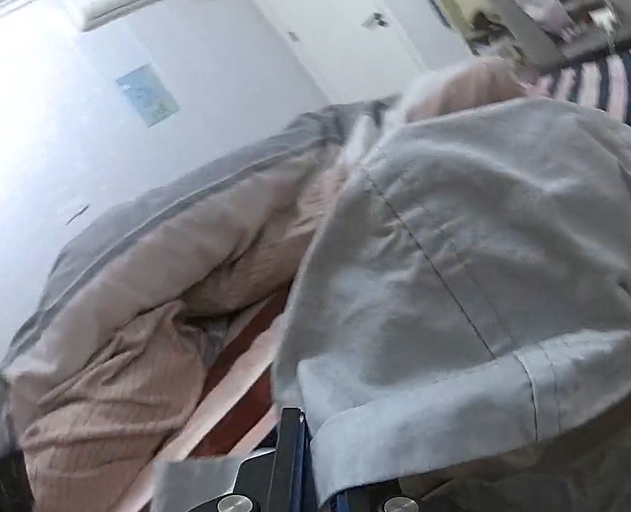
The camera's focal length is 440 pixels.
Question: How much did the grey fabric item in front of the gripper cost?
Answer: The photo doesn't show a price, so I can't tell what it cost.

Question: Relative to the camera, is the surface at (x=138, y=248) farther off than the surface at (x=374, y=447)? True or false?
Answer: true

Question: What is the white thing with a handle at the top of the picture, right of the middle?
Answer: A door

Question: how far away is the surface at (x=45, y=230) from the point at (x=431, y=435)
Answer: approx. 2.511 m

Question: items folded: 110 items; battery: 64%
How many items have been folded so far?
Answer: 110 items

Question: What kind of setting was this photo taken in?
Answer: It looks like a bedroom, with rumpled bedding in front of a pale wall.

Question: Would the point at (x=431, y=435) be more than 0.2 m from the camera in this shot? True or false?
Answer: false

